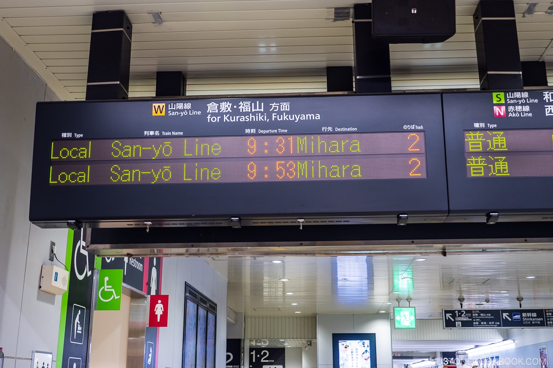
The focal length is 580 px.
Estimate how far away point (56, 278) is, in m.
3.816
